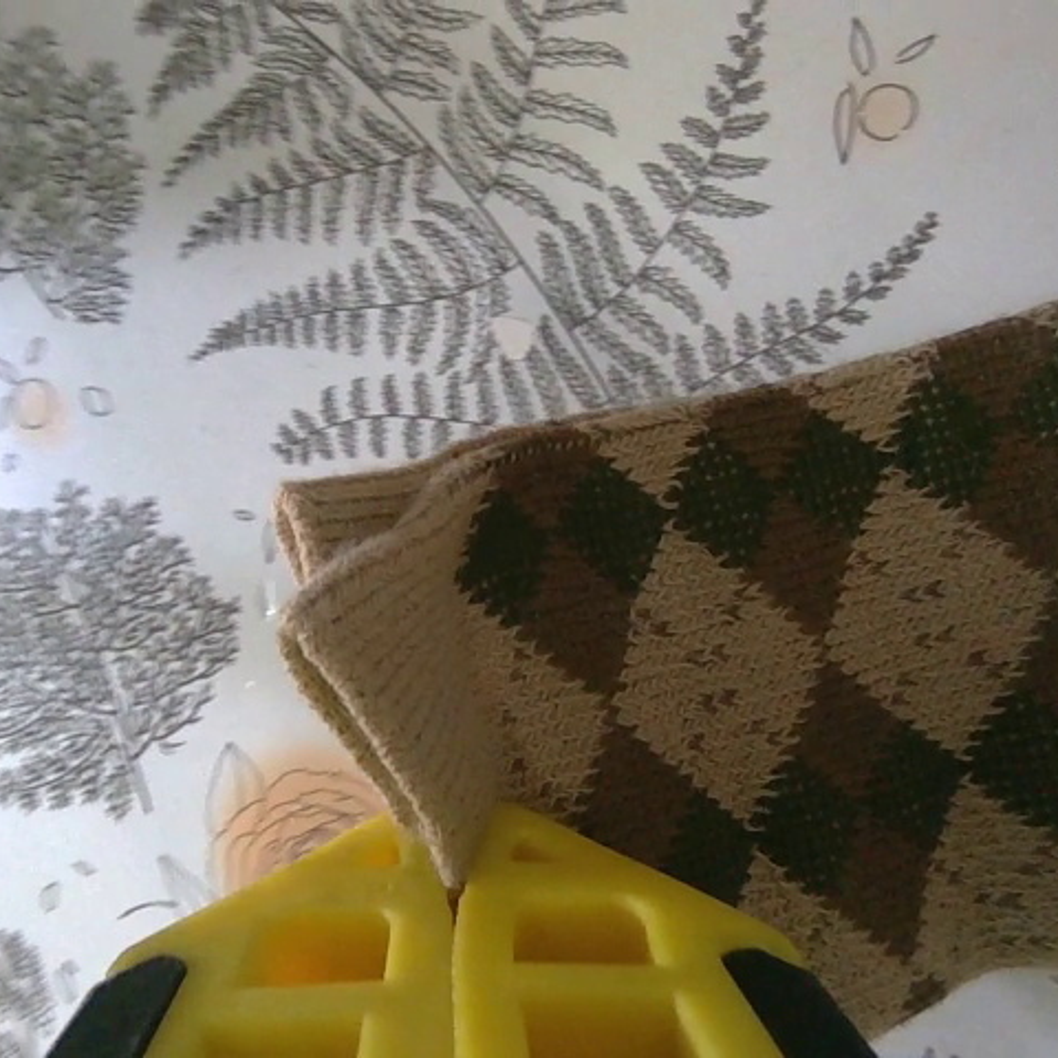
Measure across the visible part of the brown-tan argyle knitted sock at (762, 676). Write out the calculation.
True span ≈ 7.4 cm
Edge pixels: (696, 404), (840, 997)
Span in pixels = √((840 − 696)² + (997 − 404)²) = 610 px
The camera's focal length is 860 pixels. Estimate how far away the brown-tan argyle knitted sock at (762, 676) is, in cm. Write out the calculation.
Distance from the camera = focal length × true span / span in pixels = 860 × 7.4 / 610 = 10.4 cm
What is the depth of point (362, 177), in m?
0.137
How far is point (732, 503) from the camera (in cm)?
10.1
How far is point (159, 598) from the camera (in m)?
0.149
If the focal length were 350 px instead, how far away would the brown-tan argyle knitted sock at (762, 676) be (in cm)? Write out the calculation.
Distance from the camera = focal length × true span / span in pixels = 350 × 7.4 / 610 = 4.2 cm
